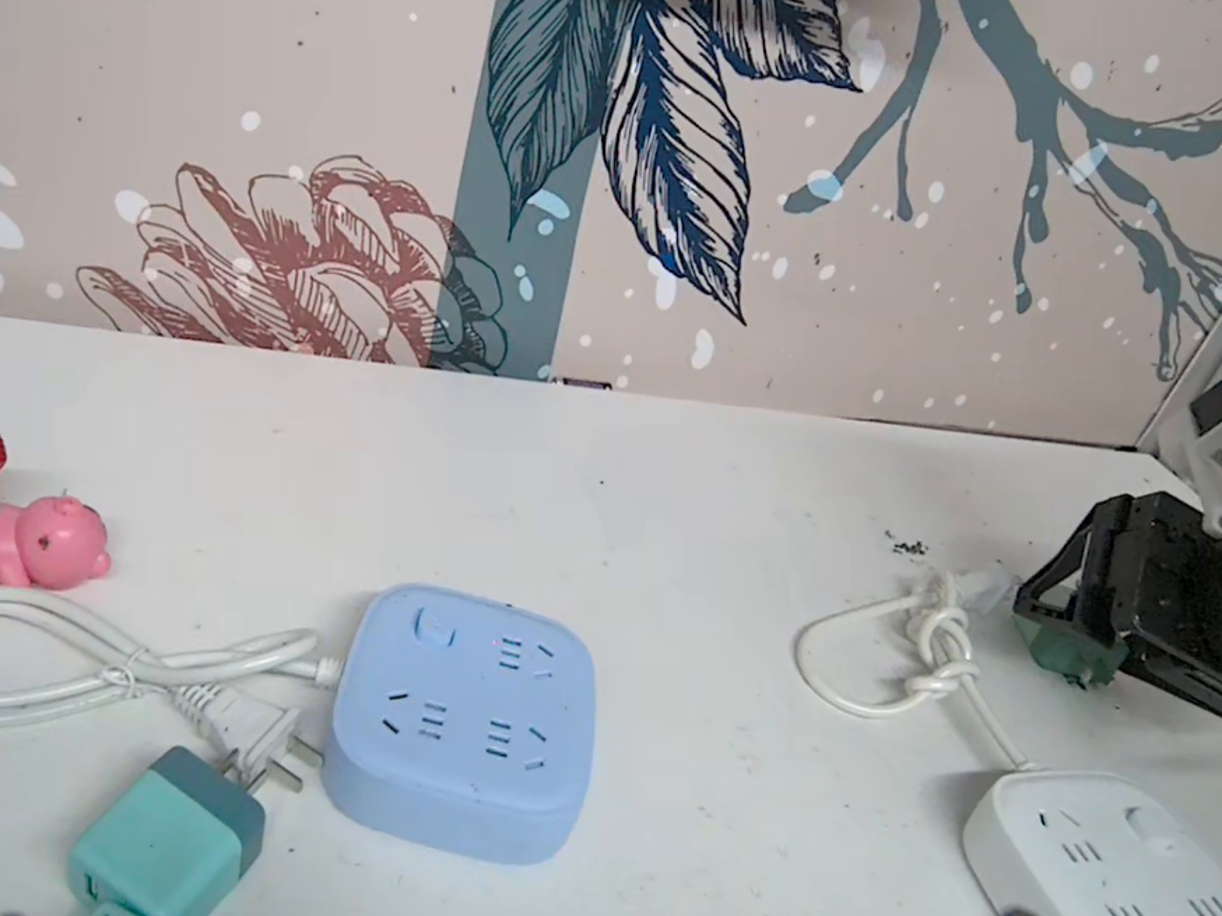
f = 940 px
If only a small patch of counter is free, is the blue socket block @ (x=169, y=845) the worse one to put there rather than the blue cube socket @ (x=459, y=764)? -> no
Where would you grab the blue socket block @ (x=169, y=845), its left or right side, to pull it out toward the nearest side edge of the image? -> left
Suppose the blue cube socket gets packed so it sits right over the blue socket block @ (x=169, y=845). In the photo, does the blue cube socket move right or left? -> left
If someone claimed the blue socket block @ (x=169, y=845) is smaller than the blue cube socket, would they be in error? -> no
